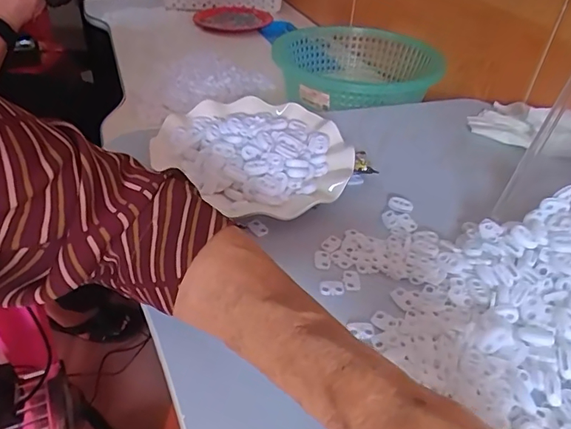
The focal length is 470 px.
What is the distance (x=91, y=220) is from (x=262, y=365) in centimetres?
12.4

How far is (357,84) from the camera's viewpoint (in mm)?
558

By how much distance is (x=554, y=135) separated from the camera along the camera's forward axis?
47.6 centimetres

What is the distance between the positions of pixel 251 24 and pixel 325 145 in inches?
28.79

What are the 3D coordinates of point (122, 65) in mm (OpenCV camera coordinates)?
(-284, -259, 814)

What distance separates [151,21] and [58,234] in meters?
0.93

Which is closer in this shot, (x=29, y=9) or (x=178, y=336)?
(x=178, y=336)

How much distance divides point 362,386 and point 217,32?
93.7cm

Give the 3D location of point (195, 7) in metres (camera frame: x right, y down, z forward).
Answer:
(-0.217, -0.500, 1.127)

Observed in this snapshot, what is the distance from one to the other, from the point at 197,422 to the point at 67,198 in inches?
6.04

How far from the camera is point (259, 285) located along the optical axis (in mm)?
230

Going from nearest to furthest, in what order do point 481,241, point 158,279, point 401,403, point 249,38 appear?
point 401,403
point 158,279
point 481,241
point 249,38

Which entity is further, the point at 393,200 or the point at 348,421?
the point at 393,200

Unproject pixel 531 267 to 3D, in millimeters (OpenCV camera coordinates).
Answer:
(182, 39, 347)

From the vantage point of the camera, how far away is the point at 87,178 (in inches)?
10.12

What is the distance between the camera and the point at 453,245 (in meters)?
0.37

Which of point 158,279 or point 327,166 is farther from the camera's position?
point 327,166

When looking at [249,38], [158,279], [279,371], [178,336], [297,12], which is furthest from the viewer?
[297,12]

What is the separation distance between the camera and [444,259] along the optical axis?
0.36 meters

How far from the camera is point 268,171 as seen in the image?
402 millimetres

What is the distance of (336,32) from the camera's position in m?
0.73

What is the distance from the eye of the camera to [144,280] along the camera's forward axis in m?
0.27

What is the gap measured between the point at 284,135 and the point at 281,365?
0.896 feet
